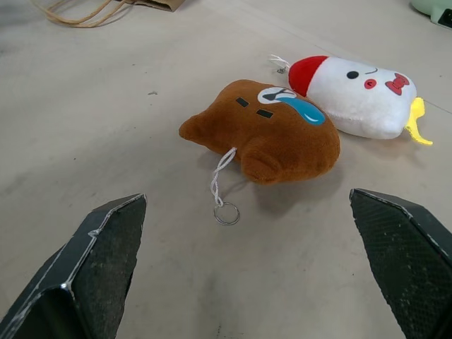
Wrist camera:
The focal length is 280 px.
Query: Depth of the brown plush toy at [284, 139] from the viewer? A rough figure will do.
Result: Estimated at 7 in.
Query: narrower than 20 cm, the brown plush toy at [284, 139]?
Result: yes
